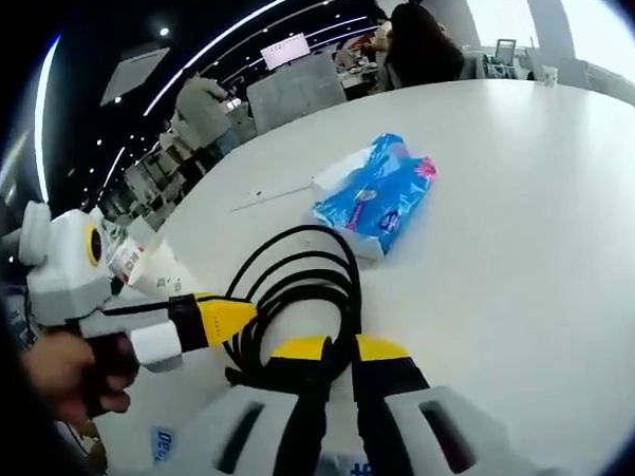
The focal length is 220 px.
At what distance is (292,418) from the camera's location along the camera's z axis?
5.0 cm

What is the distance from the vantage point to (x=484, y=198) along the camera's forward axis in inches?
6.78

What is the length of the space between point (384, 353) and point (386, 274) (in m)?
0.087

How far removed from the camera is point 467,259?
0.143 metres

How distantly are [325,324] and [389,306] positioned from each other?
49 millimetres

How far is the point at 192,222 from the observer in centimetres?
47.9

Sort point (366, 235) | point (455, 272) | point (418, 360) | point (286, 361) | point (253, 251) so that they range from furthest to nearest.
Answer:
point (253, 251)
point (366, 235)
point (455, 272)
point (418, 360)
point (286, 361)

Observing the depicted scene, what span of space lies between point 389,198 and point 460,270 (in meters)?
0.087

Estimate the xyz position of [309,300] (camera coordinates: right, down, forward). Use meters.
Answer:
(-0.007, 0.052, 0.181)

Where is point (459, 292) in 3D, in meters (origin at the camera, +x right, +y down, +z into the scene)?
(0.097, 0.038, 0.129)

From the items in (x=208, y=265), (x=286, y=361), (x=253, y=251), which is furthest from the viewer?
(x=208, y=265)

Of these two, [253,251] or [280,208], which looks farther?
[280,208]

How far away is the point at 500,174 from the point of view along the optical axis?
0.599 feet

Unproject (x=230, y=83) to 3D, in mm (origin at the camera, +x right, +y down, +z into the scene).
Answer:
(-1724, -2913, 3289)

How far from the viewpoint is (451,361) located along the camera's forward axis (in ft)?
0.331

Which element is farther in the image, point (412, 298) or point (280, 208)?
point (280, 208)

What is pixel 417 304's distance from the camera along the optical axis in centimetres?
13.9

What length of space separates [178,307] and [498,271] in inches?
8.67

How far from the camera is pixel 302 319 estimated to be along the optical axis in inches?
6.74

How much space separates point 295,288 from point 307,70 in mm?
1073

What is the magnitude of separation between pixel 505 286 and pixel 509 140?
255 mm

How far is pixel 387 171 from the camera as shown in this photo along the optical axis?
0.208 meters

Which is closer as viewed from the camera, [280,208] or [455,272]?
[455,272]
